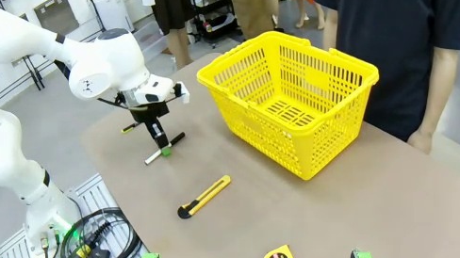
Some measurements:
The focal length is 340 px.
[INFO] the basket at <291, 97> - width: 14.5 inches
